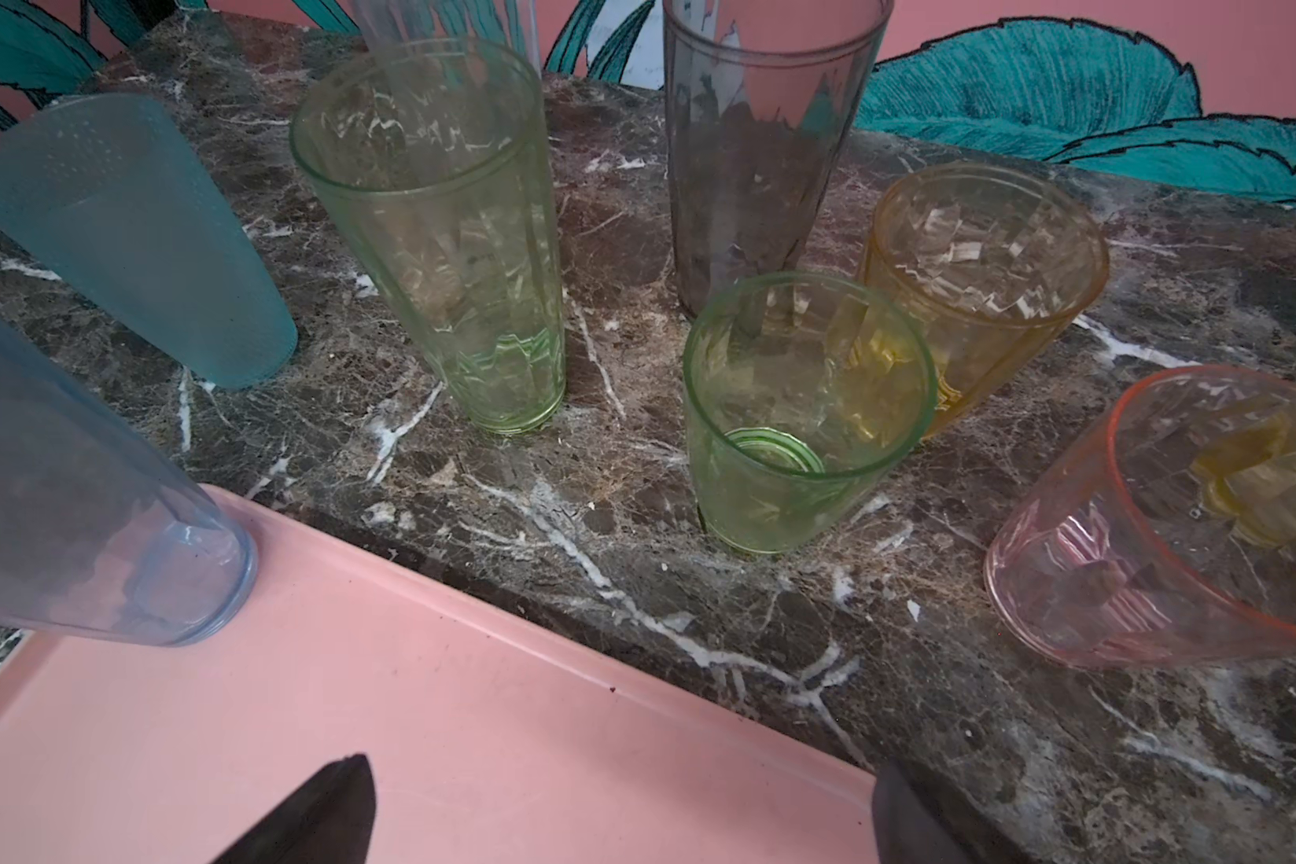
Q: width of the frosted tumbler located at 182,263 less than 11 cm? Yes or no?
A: yes
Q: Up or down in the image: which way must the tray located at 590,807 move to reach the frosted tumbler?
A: up
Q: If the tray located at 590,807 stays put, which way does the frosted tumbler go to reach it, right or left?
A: right
